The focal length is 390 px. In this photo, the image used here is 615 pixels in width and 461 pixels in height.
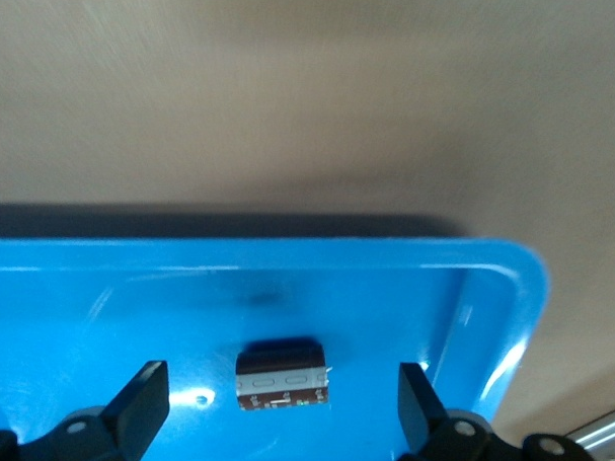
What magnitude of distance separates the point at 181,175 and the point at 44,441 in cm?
10.1

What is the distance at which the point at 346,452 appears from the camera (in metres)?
0.273

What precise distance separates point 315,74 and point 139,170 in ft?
0.265

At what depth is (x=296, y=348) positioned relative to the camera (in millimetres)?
217

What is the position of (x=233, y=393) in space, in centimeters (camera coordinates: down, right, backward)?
(9.8, -4.4, -23.3)

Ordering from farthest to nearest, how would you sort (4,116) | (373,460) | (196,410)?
(373,460) → (196,410) → (4,116)

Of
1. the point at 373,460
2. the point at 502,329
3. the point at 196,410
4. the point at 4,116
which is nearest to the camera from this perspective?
the point at 4,116

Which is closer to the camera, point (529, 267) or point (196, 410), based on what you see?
point (529, 267)

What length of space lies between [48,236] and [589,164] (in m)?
0.243

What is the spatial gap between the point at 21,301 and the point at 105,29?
0.443ft

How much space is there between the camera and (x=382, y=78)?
15.0cm

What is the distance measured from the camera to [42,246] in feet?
0.466

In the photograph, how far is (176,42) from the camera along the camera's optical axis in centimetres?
13.9

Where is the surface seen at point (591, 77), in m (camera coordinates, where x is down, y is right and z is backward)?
(-0.061, 0.112, -0.155)

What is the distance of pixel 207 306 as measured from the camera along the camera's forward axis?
0.197 meters

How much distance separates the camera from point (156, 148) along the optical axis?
0.157 meters

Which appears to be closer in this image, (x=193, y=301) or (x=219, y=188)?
(x=219, y=188)

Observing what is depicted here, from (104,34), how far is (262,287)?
12.2 cm

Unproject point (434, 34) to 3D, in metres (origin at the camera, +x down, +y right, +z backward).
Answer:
(-0.071, 0.046, -0.143)

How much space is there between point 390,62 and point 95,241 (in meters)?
0.128

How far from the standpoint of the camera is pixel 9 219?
0.549ft

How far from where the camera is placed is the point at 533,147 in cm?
16.8
